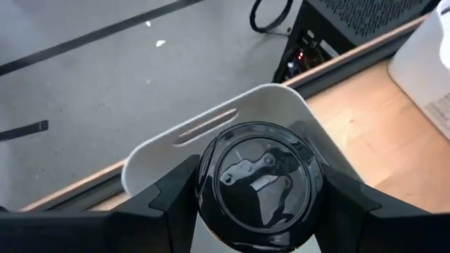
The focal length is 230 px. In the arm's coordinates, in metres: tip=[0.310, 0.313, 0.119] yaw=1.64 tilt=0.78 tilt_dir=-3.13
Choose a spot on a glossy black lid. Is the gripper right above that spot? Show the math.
Glossy black lid: at (258, 187)
Where the gripper would land: (247, 168)
Gap right in the image ~ -0.003 m
Gap up in the image ~ -0.017 m
Image right, in the arm's axes = (cos(yaw), sin(yaw)) = (cos(1.64), sin(1.64)) = (-0.069, 0.998)
Image up, in the arm's axes = (-sin(yaw), cos(yaw)) = (-0.998, -0.069)
Move = gap right * image right + gap up * image up = -0.003 * (-0.069, 0.998) + (-0.017) * (-0.998, -0.069) = (0.017, -0.002) m
New position = tip + move = (0.310, 0.313) + (0.017, -0.002) = (0.327, 0.311) m
Length of the move = sqrt(0.017**2 + (-0.002)**2) = 0.017 m
Lined up (within 0.02 m)? 0.017 < 0.02, so yes
